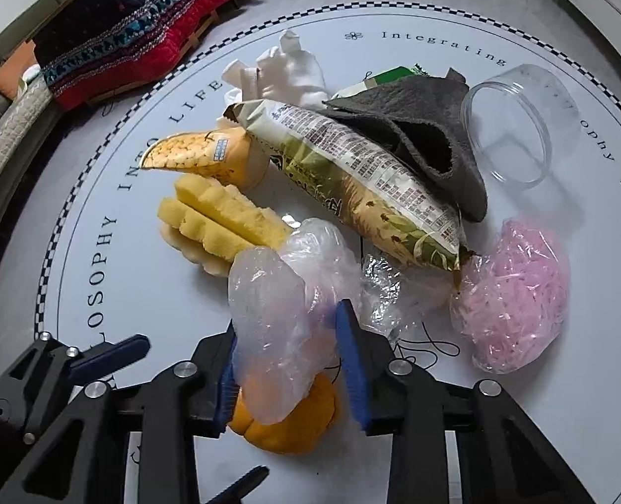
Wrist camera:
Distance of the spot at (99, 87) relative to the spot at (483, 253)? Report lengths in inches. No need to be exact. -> It's about 68 inches.
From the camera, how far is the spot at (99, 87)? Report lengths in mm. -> Close to 1115 millimeters.
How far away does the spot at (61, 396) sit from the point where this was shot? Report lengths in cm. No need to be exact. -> Maybe 11 centimeters.
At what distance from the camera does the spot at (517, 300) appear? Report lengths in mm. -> The depth is 116 millimeters.
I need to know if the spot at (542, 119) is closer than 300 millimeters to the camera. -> Yes
